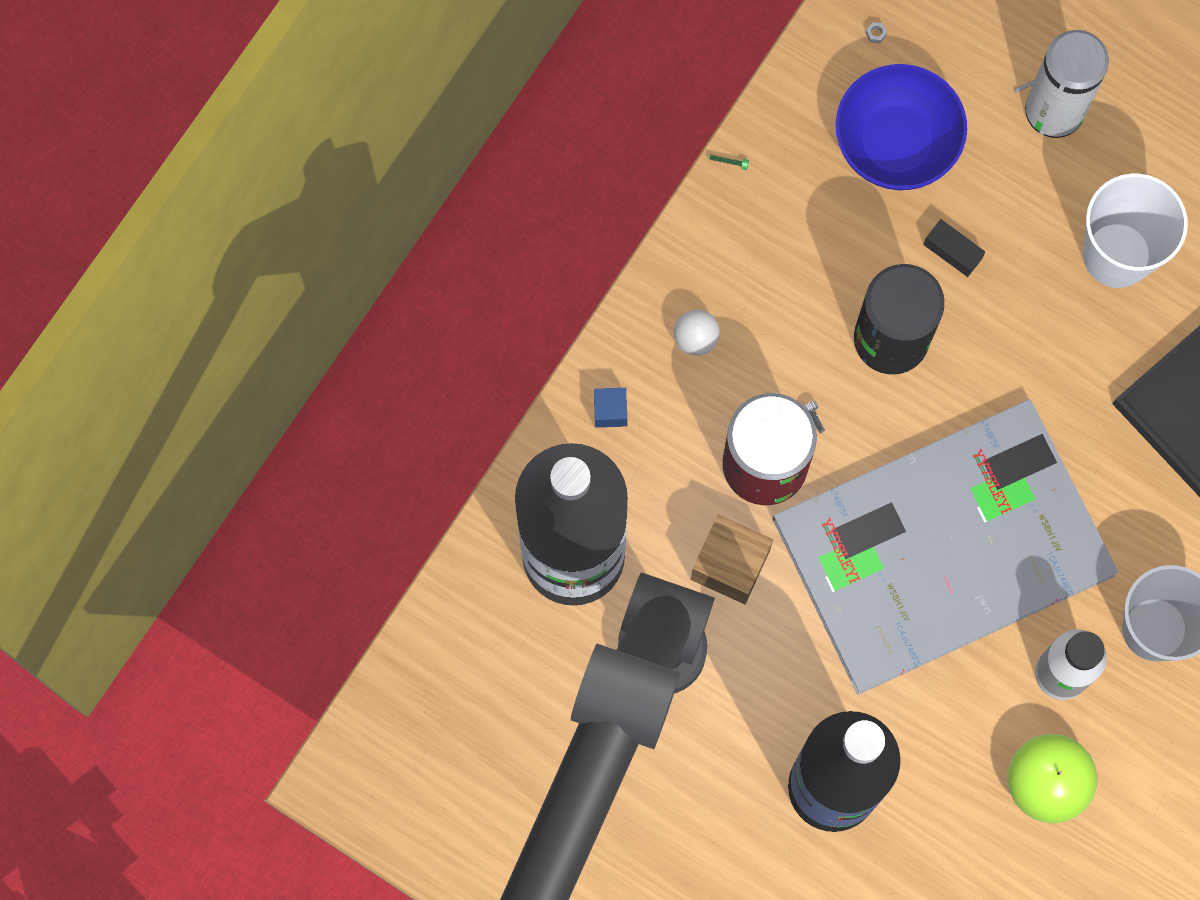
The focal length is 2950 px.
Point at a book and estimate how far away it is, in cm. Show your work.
Location: (944, 546)
Opposite edges: (814, 605), (1074, 485)
Apparent size = √((1074 − 814)² + (605 − 485)²) = 286 px
Physical size ≈ 24.6 cm
Distance = focal length × physical size / apparent size = 2950 × 24.6 / 286 = 253.7 cm
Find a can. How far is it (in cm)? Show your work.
Location: (1066, 83)
Opposite edges: (1038, 72), (1094, 96)
Apparent size = √((1094 − 1038)² + (96 − 72)²) = 61 px
Physical size ≈ 5.2 cm
Distance = focal length × physical size / apparent size = 2950 × 5.2 / 61 = 251.5 cm
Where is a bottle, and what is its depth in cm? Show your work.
Location: (843, 771)
Opposite edges: (806, 742), (880, 801)
Apparent size = √((880 − 806)² + (801 − 742)²) = 95 px
Physical size ≈ 7.3 cm
Distance = focal length × physical size / apparent size = 2950 × 7.3 / 95 = 226.7 cm
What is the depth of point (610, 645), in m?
2.506
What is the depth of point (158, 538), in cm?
298.9
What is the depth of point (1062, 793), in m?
2.412
